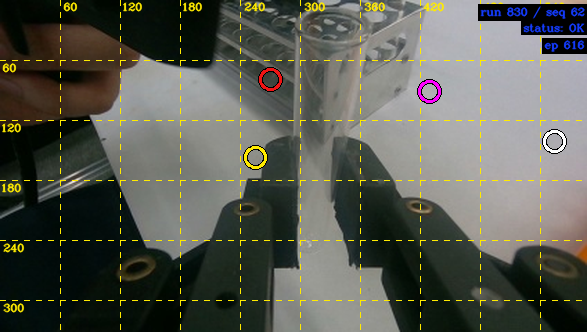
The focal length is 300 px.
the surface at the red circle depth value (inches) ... 10.5
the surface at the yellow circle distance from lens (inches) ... 9.5
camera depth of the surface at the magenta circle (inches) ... 10.7
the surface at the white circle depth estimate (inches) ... 8.7
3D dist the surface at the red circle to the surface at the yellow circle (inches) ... 3.0
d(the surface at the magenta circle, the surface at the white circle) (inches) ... 3.9
